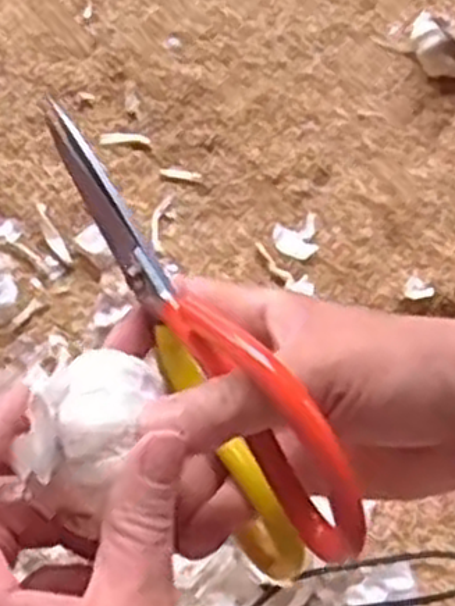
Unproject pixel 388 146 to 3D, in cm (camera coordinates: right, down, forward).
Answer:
(14.7, -14.2, 84.3)

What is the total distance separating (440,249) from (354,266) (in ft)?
0.246

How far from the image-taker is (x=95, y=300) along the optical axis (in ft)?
2.577

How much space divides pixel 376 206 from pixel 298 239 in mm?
74

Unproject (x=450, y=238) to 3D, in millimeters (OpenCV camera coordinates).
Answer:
(189, -54, 793)

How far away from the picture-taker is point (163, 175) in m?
0.842

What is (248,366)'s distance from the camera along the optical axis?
309 millimetres

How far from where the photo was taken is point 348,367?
1.019 ft

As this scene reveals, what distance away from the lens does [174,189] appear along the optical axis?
2.747 ft

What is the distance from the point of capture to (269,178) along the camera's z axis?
83.2 cm

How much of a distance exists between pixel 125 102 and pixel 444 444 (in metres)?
0.603

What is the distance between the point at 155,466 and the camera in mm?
306

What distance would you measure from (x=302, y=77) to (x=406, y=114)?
0.107m

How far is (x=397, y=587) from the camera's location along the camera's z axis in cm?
67.2

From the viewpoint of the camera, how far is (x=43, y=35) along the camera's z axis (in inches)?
34.80

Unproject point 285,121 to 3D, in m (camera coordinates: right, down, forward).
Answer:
(0.054, -0.167, 0.857)
